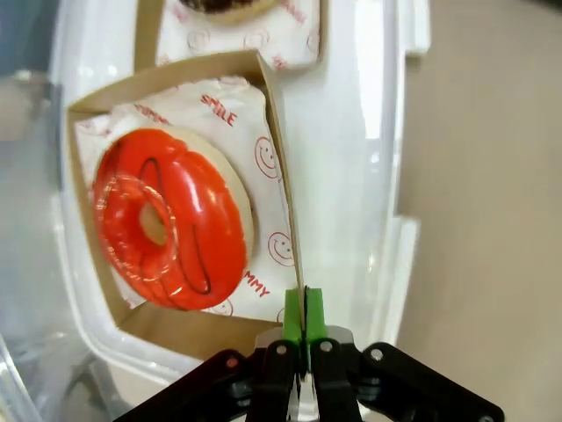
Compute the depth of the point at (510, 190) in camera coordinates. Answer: 18.2 centimeters
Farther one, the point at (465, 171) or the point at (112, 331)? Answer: The point at (112, 331)
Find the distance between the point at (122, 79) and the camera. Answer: 12.0 centimeters
